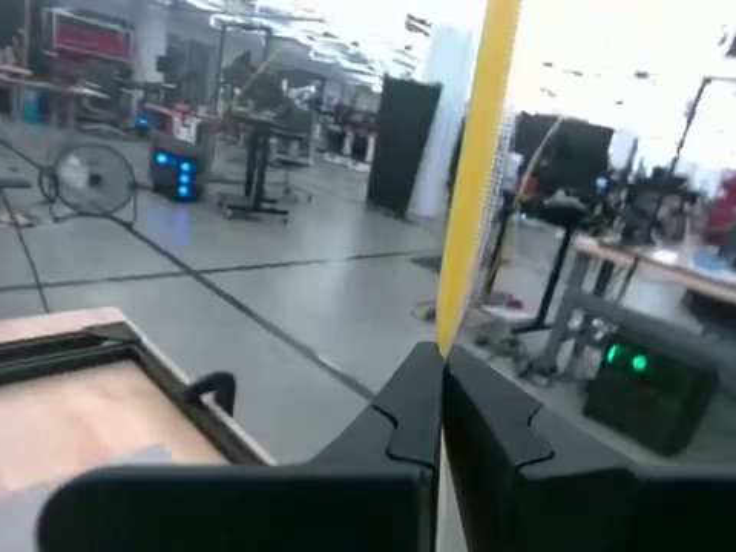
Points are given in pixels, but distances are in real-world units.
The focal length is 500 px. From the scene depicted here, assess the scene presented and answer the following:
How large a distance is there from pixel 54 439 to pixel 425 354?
528mm

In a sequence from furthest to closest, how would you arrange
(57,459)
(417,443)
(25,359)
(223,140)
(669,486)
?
(223,140) > (25,359) > (57,459) > (417,443) > (669,486)

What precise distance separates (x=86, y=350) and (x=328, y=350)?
214.3 centimetres

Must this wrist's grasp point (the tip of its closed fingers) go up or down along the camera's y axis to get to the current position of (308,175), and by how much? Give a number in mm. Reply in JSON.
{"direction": "up", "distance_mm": 1085}

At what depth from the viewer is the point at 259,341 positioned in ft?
8.797

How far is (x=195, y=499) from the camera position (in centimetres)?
3.6

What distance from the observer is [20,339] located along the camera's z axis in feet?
2.010

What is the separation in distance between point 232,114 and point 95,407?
195.07 inches

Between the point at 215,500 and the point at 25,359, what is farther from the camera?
the point at 25,359

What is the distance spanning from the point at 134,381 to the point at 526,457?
0.630m

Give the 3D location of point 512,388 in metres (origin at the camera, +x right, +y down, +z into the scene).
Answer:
(0.024, 0.018, 0.080)

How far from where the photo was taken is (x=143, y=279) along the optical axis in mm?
3096

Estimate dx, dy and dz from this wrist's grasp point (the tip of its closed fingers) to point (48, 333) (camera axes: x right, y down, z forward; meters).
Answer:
(-0.415, 0.053, 0.531)

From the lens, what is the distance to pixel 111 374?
0.606 meters

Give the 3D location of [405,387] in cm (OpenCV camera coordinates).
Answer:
(0.6, 1.8, 8.2)

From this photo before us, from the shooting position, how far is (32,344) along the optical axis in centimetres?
60.9

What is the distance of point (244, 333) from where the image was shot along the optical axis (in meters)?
2.721

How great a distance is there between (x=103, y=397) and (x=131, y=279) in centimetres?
273.7

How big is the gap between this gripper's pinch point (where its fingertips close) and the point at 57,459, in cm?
49.6

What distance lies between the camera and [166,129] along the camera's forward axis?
4845 mm

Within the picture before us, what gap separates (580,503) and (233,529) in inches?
1.16

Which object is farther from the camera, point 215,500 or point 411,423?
point 411,423

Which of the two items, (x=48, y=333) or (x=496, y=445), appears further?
(x=48, y=333)

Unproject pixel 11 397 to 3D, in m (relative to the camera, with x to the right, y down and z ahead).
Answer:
(-0.372, 0.128, 0.536)

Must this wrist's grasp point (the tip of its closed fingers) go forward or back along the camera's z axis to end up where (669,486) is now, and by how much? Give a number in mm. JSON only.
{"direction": "back", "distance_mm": 74}

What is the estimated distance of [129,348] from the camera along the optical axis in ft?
2.126

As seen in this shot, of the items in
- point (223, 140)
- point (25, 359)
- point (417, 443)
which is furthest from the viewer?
point (223, 140)
